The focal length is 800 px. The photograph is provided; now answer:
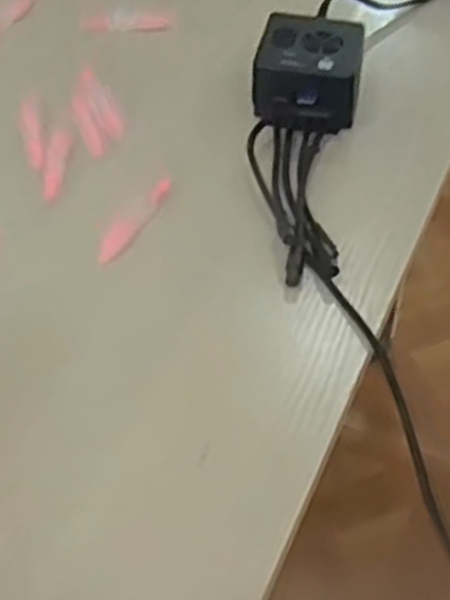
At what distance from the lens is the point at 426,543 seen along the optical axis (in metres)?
1.096

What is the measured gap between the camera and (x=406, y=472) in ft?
3.859

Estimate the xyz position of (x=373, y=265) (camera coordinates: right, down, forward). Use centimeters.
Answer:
(9.3, -2.1, 49.5)

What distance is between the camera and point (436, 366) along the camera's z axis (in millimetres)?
1401

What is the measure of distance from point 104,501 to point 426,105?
397mm

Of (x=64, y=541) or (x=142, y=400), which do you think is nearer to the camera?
(x=64, y=541)

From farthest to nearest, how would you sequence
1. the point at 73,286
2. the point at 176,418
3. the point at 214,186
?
the point at 214,186 → the point at 73,286 → the point at 176,418

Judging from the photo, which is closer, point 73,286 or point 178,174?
point 73,286

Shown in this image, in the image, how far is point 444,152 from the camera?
57.5 cm

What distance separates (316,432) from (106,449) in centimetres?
10.9

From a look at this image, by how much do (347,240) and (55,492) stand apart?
0.237m

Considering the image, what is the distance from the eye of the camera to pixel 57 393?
44.3cm

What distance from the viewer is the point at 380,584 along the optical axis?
1.050m

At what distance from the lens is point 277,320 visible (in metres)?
0.473

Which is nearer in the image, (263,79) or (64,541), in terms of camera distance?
(64,541)

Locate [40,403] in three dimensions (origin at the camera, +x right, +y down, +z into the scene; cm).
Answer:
(-9.7, 5.7, 43.8)

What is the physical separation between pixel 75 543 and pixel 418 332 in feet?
3.870

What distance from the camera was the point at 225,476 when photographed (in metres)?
0.401

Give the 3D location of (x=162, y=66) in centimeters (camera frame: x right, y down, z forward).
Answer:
(-4.7, -18.2, 65.5)

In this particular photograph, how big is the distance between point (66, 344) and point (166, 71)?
27.8 centimetres

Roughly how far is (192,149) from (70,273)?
13.8 centimetres

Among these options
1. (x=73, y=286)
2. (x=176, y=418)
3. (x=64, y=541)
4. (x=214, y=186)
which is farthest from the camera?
(x=214, y=186)

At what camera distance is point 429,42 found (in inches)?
27.26
